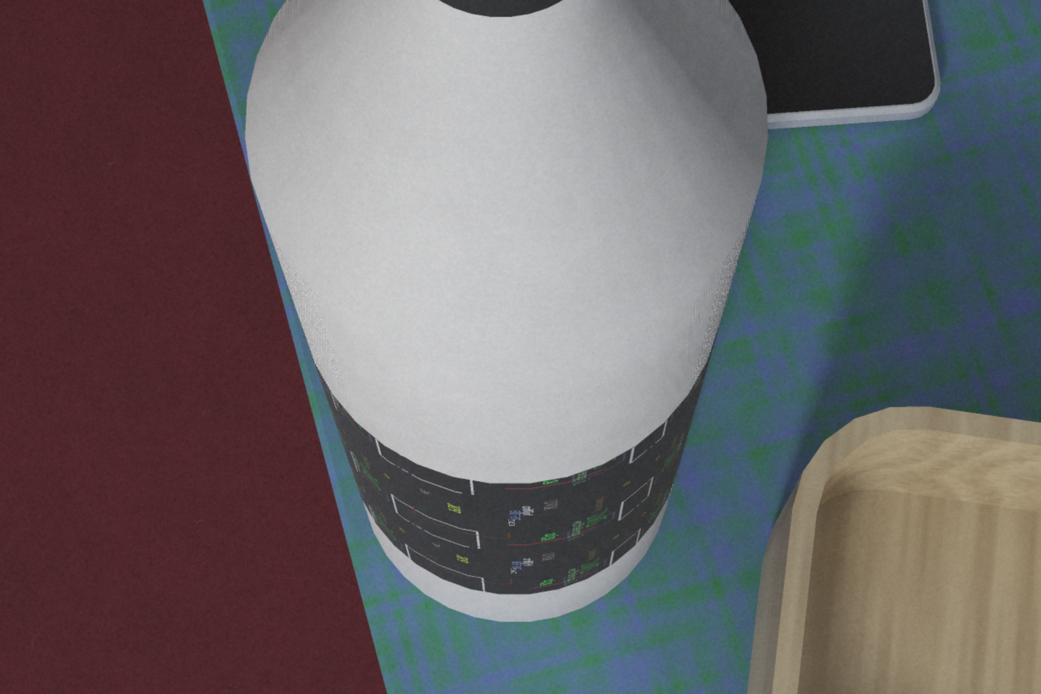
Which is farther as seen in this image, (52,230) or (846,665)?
(52,230)

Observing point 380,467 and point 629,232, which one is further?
point 380,467

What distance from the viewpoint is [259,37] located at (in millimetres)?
584

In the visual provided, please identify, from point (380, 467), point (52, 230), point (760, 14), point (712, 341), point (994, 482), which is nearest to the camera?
point (712, 341)

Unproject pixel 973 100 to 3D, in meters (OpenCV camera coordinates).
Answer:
(0.137, -0.075, 0.577)

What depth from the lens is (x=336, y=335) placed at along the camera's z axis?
0.328 metres

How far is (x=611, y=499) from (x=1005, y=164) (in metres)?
0.217

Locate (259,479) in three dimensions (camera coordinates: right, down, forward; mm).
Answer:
(-199, 101, 1450)

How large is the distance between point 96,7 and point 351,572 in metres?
0.526

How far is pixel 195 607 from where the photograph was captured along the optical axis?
1.419 meters

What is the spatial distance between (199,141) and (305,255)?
1.260 metres

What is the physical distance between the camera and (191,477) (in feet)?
4.760

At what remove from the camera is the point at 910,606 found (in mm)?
525

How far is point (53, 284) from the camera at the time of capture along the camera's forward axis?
4.924ft

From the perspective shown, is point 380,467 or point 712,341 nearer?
point 712,341

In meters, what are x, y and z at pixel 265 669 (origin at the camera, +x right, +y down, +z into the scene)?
(-0.188, 0.238, 1.404)

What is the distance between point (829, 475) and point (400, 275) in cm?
20.5

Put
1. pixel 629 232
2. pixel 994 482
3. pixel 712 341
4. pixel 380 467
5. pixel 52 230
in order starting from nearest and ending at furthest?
pixel 629 232 → pixel 712 341 → pixel 380 467 → pixel 994 482 → pixel 52 230

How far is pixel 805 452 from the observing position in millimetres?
542

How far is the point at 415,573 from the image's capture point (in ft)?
1.665

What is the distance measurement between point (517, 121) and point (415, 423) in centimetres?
9.4

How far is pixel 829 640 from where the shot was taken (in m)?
0.522

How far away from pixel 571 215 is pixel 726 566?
10.34 inches
